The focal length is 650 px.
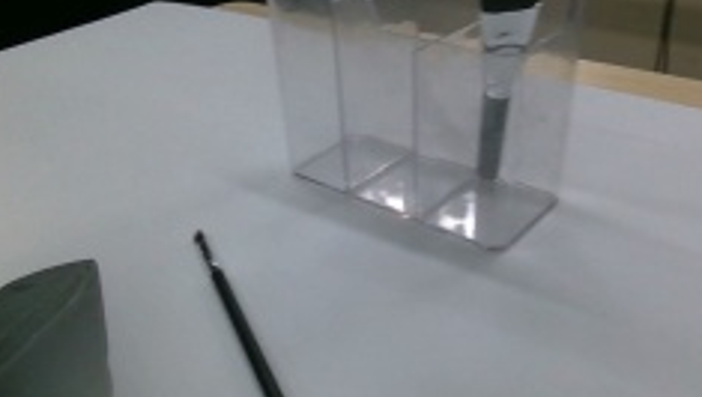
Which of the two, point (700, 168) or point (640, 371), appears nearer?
point (640, 371)

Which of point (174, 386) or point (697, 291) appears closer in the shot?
point (174, 386)

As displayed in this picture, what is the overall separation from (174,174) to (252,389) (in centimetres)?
16.7

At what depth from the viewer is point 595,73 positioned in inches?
19.41

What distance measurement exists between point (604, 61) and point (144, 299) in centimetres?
144.2

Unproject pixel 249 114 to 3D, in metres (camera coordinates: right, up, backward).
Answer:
(-0.064, 0.052, -0.415)

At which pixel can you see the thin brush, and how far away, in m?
[264, 365], 0.219 m

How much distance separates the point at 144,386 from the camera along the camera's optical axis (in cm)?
22.0

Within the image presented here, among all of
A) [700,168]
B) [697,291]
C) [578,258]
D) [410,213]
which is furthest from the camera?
[700,168]

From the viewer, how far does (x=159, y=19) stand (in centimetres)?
61.5

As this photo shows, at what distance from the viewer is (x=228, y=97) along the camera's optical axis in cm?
44.3

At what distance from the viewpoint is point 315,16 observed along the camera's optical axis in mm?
280

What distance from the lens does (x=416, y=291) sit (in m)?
0.254

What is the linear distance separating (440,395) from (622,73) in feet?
1.207

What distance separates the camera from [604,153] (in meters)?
0.339

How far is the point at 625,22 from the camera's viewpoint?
143.2cm

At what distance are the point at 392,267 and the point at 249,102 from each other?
203 millimetres

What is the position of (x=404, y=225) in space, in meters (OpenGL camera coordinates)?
(0.025, -0.012, -0.295)
